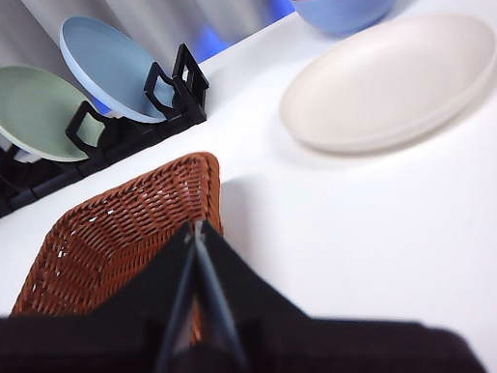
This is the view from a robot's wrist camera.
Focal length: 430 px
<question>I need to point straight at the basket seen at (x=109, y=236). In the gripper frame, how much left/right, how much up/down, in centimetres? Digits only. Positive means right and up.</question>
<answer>-8.9, -17.5</answer>
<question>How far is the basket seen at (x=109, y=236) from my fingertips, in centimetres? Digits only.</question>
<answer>34.3</answer>
